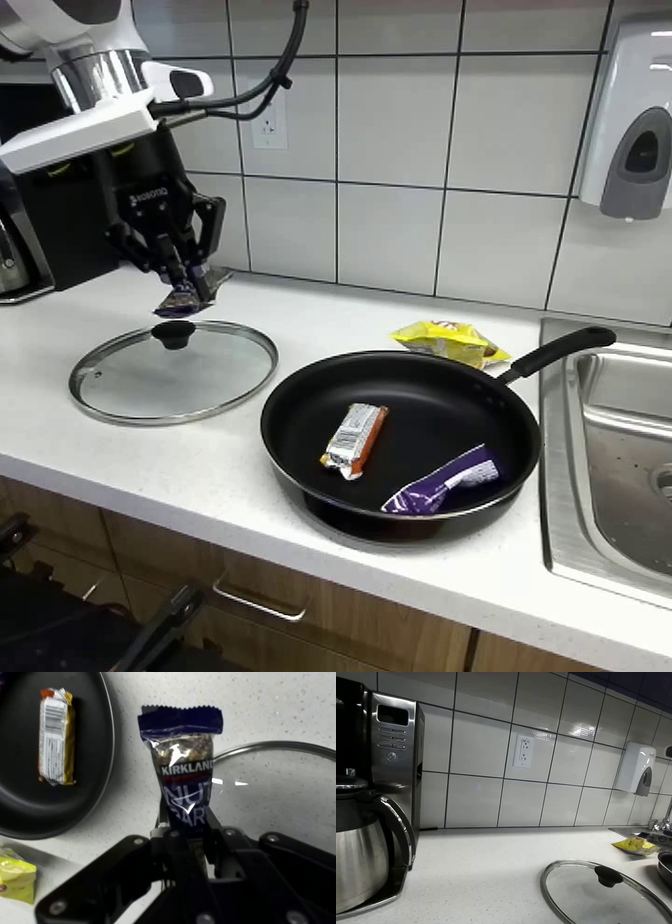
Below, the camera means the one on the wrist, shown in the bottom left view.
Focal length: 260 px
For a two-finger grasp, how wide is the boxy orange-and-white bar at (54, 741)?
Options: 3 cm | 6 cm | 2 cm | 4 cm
4 cm
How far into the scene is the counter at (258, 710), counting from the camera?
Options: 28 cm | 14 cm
28 cm
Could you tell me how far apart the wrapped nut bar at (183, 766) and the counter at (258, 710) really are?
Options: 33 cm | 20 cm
20 cm
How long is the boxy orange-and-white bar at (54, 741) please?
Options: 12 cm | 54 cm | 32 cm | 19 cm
12 cm
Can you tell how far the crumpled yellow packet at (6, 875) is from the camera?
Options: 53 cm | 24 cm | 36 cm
36 cm
